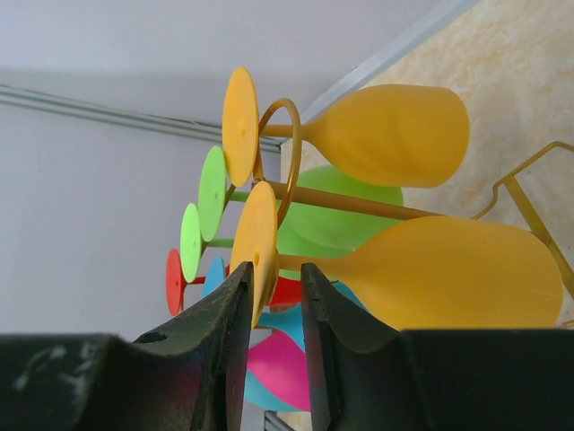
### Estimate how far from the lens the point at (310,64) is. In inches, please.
~26.7 in.

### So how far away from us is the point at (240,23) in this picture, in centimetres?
~56.8 cm.

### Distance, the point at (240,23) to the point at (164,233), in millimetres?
~517 mm.

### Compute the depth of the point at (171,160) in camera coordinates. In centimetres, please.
~90.2 cm.

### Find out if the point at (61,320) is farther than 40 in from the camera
No.

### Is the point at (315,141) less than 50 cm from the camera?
Yes.

